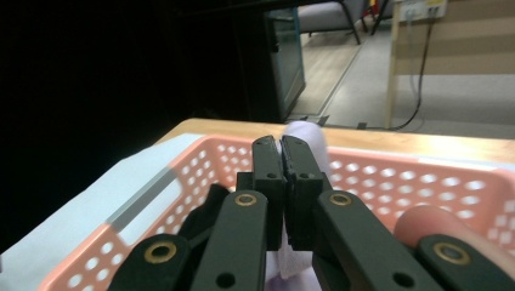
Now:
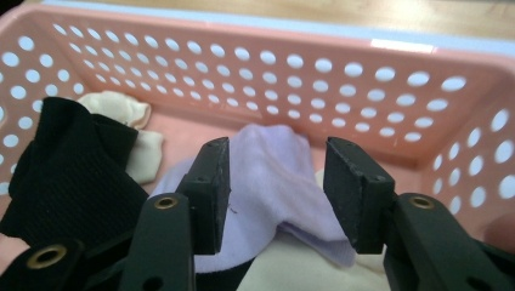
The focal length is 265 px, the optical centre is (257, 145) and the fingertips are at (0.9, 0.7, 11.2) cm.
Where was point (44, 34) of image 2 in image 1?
[211, 150]
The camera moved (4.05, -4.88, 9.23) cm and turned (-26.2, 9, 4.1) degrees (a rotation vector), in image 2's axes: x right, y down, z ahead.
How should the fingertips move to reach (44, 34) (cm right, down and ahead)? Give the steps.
In image 1: (211, 150)
Lens distortion: small
Without the rotation = (211, 150) rotated by (26.2, -9, -4.1) degrees = (154, 24)
Shift in x = 154 - 44 = 110 px
Pixels from centre = 154 - 257 = -103 px
Depth = (focal length × move right - pixels from centre × move ahead) / shift = (265 × 4.05 - (-103) × 9.23) / 110 = (1073.25 - (-950.69)) / 110 = 2023.94 / 110 = 18.4 cm
Right of the camera = (x - centre x) × depth / focal length = (44 - 257) × 18.4 / 265 = -14.8 cm
Down from the camera = (y - centre y) × depth / focal length = (34 - 145) × 18.4 / 265 = -7.7 cm
Offset = (right, down, depth) - fingertips = (-14.8, -7.7, 18.4) - (0.9, 0.7, 11.2) = (-15.7, -8.4, 7.2) cm
Is that point where the fingertips would close? no
